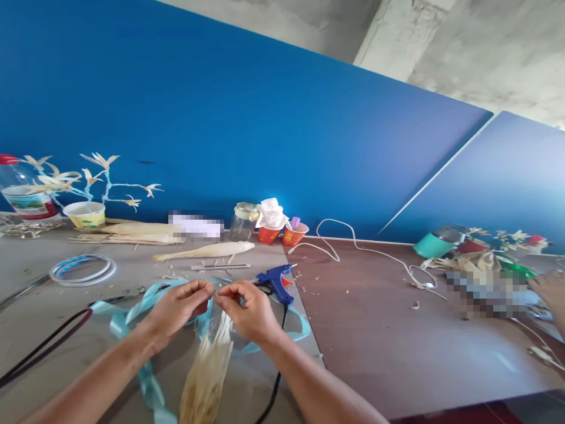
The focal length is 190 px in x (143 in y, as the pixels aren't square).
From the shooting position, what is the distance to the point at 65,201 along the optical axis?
16.33 inches

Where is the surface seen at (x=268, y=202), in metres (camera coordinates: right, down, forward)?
(-0.039, -0.033, 0.513)

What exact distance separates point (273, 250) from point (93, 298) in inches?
16.11

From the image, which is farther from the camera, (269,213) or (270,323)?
(269,213)

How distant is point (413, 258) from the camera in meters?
0.741

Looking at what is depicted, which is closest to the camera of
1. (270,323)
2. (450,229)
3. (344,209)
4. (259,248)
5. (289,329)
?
(270,323)

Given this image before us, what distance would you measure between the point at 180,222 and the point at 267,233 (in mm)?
266

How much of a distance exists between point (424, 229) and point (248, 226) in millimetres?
664

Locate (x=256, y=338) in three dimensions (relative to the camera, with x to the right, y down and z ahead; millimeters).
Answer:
(-35, 224, 247)

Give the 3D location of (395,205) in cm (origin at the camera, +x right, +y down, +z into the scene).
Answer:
(37.6, -2.8, 66.7)

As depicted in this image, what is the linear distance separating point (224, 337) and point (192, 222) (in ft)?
1.236

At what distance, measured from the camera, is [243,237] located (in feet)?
1.832

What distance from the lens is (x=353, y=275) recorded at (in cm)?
55.6

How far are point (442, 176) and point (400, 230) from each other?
0.882ft

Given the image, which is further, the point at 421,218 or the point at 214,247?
the point at 421,218

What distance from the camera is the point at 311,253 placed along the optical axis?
0.596 meters

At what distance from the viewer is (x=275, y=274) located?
452mm

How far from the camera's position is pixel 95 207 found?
415 millimetres

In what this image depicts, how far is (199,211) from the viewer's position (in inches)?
21.41

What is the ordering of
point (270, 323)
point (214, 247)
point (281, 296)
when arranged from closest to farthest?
1. point (270, 323)
2. point (281, 296)
3. point (214, 247)

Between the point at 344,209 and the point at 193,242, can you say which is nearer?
the point at 193,242

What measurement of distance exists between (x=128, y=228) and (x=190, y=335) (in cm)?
36.7

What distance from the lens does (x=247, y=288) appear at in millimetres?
283
